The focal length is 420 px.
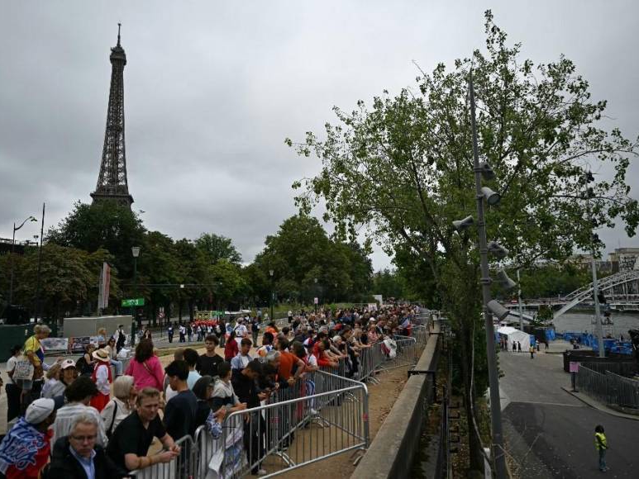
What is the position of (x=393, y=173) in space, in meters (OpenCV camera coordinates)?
(2.72, -2.42, 15.52)

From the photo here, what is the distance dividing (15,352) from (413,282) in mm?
20368

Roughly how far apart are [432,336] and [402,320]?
12.5ft

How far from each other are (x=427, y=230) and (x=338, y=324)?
462 cm

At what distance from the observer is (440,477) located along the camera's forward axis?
29.8ft

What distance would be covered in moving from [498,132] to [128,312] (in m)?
61.9

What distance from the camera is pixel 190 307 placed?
6667 cm

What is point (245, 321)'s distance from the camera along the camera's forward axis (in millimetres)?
31354

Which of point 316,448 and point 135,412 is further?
point 316,448

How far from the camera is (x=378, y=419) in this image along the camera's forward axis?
29.1ft

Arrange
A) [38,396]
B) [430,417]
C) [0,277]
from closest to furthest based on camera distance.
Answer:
[38,396] < [430,417] < [0,277]

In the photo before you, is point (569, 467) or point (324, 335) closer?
point (324, 335)

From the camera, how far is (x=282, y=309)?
205 ft

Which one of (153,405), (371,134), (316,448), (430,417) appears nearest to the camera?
(153,405)

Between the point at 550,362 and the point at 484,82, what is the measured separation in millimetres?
36732

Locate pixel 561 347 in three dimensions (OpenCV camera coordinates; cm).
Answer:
(3178, 1415, 5525)

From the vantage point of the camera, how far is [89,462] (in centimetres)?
323

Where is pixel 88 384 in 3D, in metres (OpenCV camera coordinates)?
(-2.30, 1.44, 4.17)

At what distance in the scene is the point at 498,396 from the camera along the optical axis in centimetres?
833

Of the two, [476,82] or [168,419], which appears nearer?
[168,419]

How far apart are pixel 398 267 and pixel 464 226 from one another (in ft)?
43.8

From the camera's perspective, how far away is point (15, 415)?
839 centimetres

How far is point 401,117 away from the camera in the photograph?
1371cm
